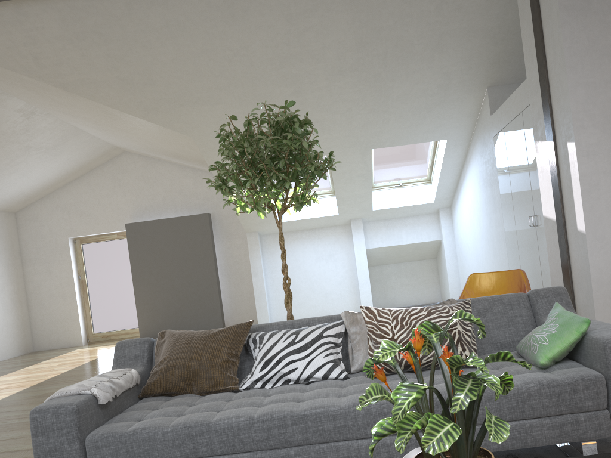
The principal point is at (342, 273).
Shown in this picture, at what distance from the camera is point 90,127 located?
26.9 feet

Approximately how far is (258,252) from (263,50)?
4.40m

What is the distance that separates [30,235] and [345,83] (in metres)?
7.74

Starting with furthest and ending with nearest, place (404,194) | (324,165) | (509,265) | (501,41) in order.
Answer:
(404,194) → (509,265) → (501,41) → (324,165)

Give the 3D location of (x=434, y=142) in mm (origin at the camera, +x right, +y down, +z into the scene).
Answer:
(1383, -1967, 7965)

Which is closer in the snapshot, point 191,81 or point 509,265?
point 191,81

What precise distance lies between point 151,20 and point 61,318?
7.45 m

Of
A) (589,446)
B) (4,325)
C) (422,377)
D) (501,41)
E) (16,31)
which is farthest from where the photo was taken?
(4,325)

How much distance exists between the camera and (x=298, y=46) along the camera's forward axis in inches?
214

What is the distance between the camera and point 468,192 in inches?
312

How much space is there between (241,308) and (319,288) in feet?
6.08

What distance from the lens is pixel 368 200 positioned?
869cm

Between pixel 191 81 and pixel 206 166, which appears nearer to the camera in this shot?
pixel 191 81

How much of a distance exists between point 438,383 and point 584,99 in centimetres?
270

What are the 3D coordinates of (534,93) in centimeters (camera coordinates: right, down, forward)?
(163, -153, 450)

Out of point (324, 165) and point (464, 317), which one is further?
point (324, 165)

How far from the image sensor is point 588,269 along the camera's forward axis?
12.8 ft

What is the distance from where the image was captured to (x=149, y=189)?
10377mm

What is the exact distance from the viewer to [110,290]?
10642 millimetres

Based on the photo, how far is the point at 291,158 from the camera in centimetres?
347

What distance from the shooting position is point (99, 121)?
23.8 feet

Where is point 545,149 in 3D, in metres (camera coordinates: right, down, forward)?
(1.69, -1.02, 4.41)

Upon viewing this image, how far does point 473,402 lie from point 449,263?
324 inches
